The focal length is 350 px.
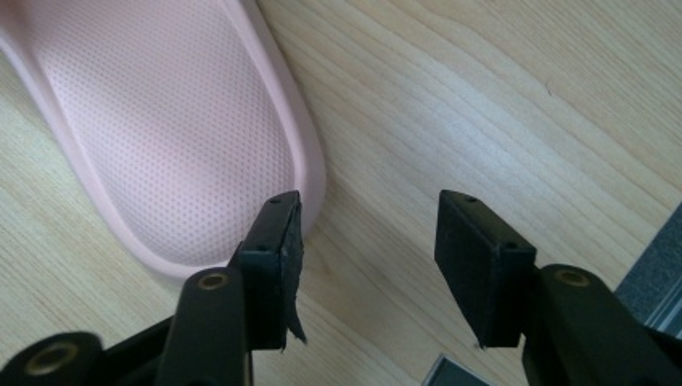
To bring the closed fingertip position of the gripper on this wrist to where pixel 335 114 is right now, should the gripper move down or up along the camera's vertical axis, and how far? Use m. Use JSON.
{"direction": "up", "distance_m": 0.042}

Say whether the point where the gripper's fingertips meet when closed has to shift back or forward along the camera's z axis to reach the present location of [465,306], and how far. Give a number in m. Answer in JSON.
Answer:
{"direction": "back", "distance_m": 0.028}

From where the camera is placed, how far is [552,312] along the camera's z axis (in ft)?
0.202

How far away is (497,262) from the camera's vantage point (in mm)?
71

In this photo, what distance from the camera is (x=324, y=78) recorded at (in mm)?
159

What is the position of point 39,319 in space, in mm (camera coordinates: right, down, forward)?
(-126, 53, 145)

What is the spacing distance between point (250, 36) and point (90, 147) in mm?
70

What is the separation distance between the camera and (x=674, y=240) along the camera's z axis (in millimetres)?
156

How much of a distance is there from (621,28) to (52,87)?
24.5 cm

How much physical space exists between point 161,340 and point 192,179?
66 millimetres

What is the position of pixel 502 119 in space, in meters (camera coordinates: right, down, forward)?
(0.074, -0.033, 0.160)

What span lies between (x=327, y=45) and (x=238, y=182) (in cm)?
8.1

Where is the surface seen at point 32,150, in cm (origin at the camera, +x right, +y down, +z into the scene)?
(-13.5, -1.9, 15.2)

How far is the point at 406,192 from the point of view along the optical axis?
0.155 m

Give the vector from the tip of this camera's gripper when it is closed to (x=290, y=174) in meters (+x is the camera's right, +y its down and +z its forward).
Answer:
(-0.027, -0.013, 0.015)

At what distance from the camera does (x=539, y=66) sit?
163mm

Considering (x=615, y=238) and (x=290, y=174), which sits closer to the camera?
(x=290, y=174)

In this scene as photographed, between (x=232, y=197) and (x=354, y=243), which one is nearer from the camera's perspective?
(x=232, y=197)

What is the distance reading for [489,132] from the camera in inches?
6.26

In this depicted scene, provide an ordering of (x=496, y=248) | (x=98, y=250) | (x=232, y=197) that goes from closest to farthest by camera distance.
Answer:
(x=496, y=248)
(x=232, y=197)
(x=98, y=250)

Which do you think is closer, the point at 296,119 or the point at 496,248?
the point at 496,248

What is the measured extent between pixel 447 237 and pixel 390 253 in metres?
0.060

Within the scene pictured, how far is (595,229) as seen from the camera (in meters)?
0.156

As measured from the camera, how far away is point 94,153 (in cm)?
12.5

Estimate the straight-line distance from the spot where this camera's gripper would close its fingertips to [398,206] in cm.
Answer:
4.5

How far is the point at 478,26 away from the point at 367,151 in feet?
0.264

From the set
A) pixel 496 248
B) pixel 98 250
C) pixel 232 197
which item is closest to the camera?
pixel 496 248
